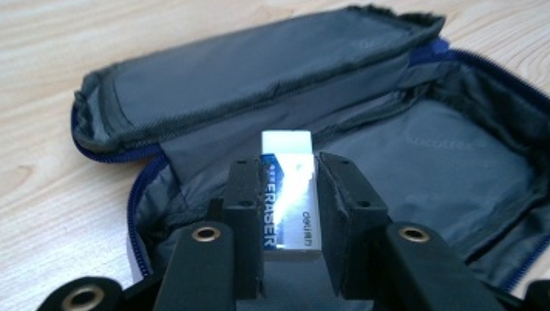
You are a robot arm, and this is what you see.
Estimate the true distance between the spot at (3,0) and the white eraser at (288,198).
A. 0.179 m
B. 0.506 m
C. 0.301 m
C
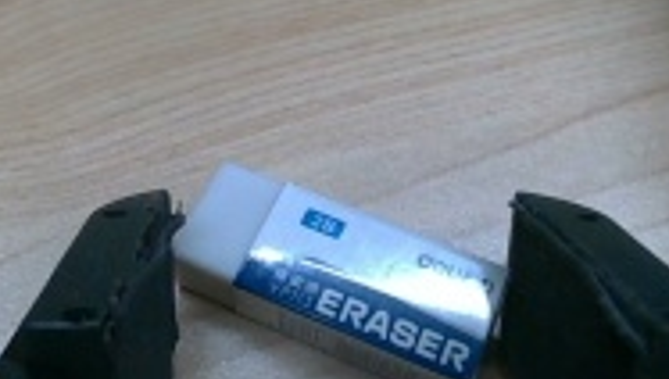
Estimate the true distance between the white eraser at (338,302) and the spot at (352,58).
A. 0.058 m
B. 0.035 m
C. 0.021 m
A
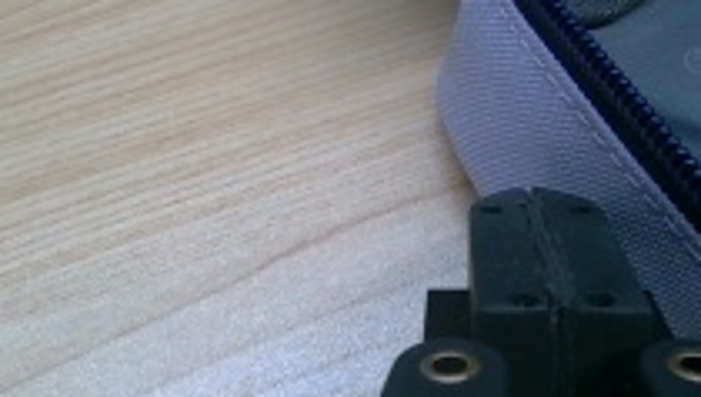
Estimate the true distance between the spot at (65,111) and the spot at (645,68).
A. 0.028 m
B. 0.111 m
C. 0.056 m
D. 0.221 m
B
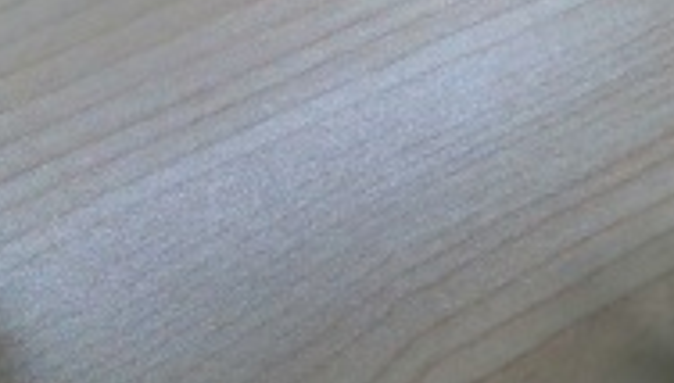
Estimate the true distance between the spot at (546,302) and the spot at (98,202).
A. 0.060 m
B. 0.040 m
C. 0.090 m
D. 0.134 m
A
